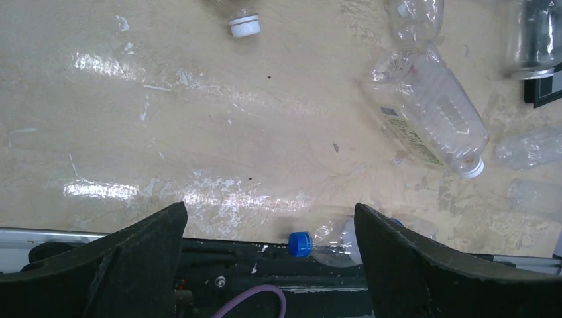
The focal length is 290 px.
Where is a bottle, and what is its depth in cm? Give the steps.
Position in the image: (529, 149)
Endpoints: (526, 132), (535, 165)
Size in pixels = √((535 − 526)² + (165 − 132)²) = 34 px
Real size ≈ 6.0 cm
Distance from the camera = focal length × real size ÷ size in pixels = 290 × 6.0 ÷ 34 = 51.2 cm
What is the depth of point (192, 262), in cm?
33.3
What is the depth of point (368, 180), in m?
0.417
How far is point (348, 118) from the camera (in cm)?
38.3
